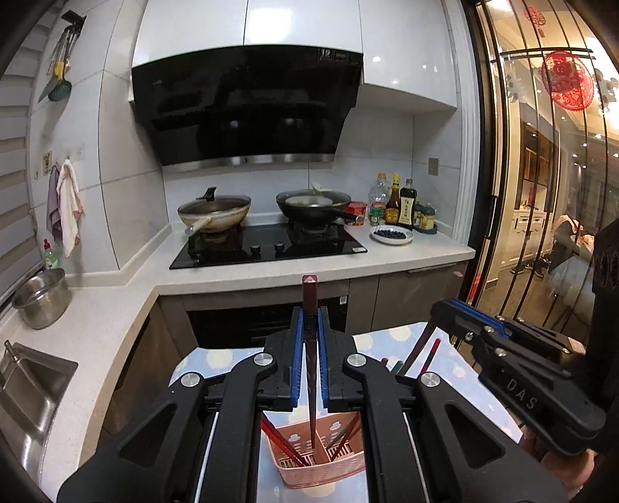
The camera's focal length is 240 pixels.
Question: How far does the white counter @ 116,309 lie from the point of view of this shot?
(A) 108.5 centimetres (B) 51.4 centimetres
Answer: B

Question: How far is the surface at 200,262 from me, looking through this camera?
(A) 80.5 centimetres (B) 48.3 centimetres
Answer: A

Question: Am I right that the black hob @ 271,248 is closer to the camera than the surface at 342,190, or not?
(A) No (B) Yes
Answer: B

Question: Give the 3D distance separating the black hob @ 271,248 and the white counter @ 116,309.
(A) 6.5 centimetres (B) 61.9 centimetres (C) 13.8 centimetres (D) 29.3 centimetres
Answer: B

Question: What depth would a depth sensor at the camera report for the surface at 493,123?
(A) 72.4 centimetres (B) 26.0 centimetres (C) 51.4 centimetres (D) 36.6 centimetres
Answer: A

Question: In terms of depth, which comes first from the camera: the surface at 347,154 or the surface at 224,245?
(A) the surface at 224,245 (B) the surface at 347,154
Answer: A

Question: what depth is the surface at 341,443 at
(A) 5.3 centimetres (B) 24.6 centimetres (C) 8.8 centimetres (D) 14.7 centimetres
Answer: B

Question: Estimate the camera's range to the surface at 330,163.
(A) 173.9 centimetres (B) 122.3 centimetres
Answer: B

